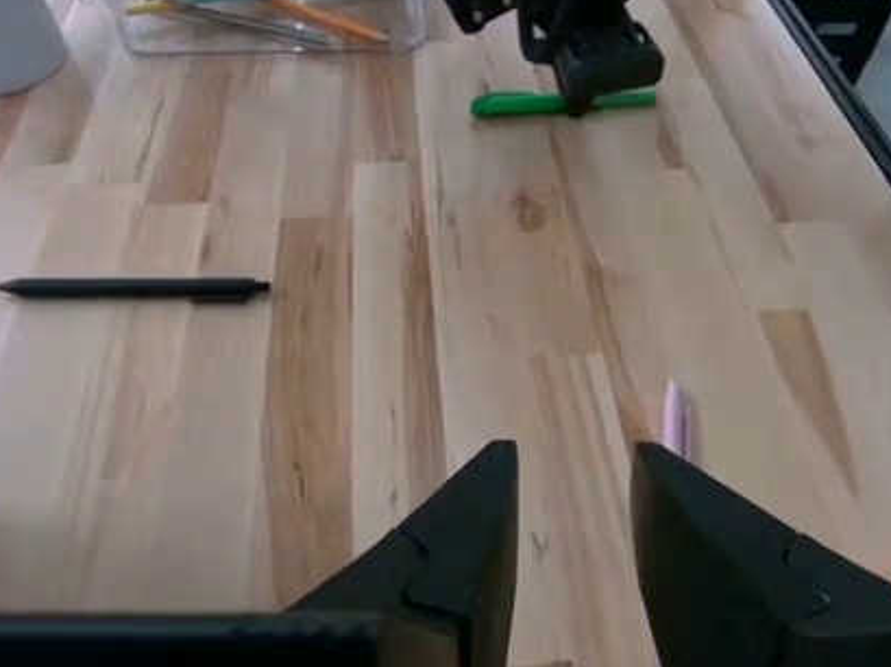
[INFO] Aim at the green pen seen at [499, 105] image vertical direction: Up.
[INFO] end effector advance needed to reach the black pen seen at [203, 290]: 27.7cm.
[INFO] required lateral move for the black pen seen at [203, 290]: Left.
[INFO] the pale pink pen seen at [674, 404] left-right relation to gripper: Right.
[INFO] left or right from the gripper to the green pen seen at [499, 105]: Left.
